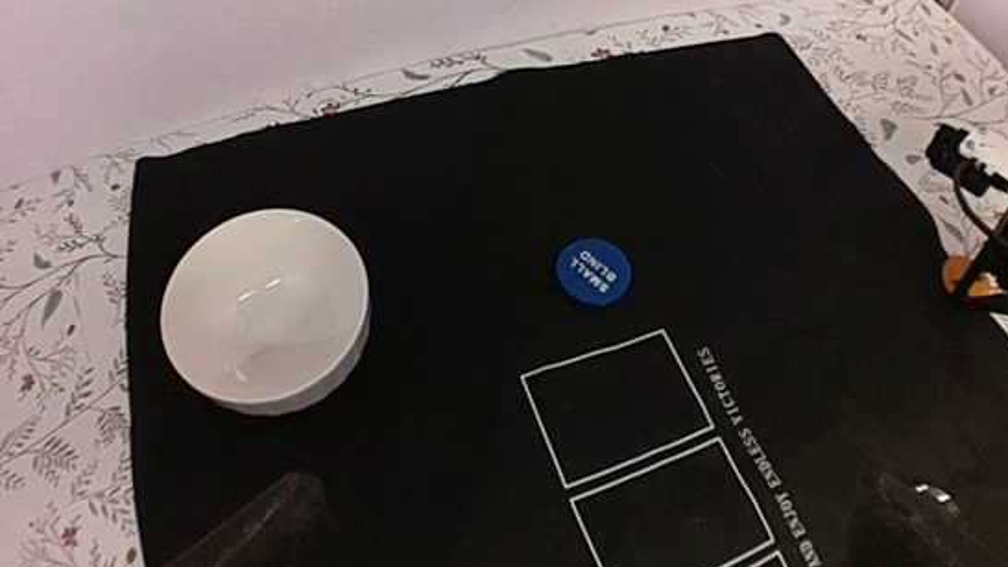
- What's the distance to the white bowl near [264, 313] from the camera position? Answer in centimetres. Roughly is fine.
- ~33 centimetres
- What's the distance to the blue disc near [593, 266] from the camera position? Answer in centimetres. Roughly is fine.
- ~41 centimetres
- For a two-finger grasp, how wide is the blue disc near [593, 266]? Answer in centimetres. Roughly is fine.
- ~5 centimetres
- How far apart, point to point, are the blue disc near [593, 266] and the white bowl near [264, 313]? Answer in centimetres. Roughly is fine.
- ~21 centimetres
